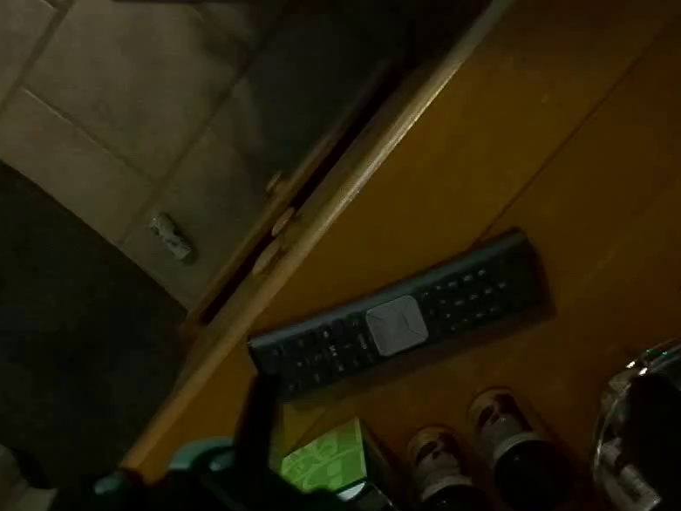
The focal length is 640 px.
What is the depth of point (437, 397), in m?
0.456
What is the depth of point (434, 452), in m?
0.441
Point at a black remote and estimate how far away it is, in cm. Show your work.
Location: (394, 322)
Opposite edges: (387, 288), (412, 349)
Span in the image = sqrt((412 - 387)^2 + (349 - 288)^2) = 66 px
True span ≈ 4.3 cm
Depth = focal length * true span / span in the image = 640 * 4.3 / 66 = 41.7 cm
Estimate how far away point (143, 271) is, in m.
1.332
